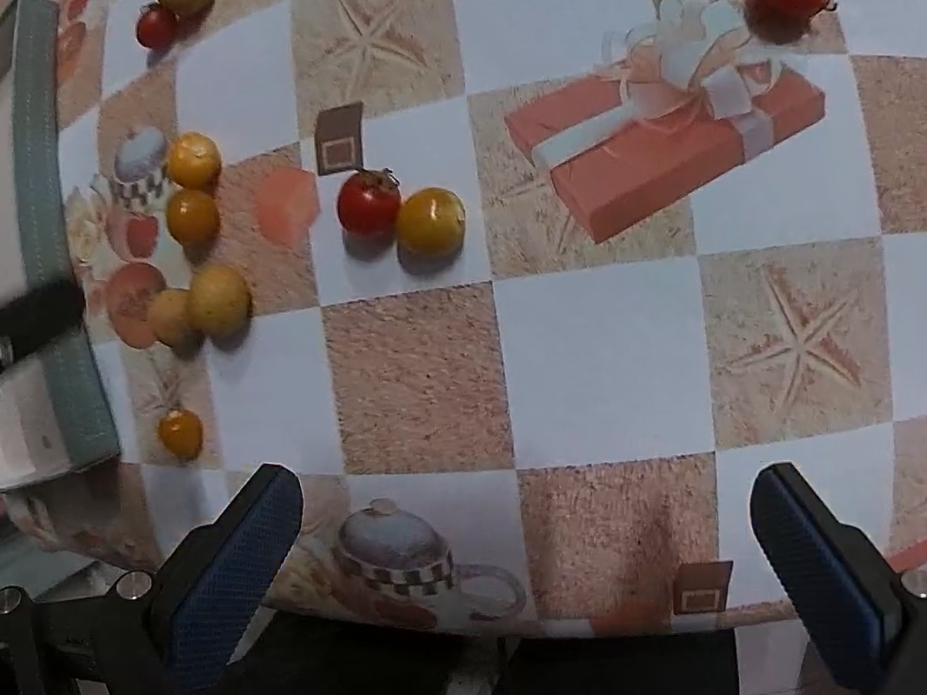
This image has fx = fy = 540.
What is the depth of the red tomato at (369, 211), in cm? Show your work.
True size ≈ 2.1 cm
Opposite edges: (369, 170), (369, 235)
Apparent size = 235 - 170 = 65 px
Distance from the camera = focal length * true size / apparent size = 540 * 2.1 / 65 = 17.4 cm
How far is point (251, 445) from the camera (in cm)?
20.0
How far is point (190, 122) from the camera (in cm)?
18.8
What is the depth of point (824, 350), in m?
0.156
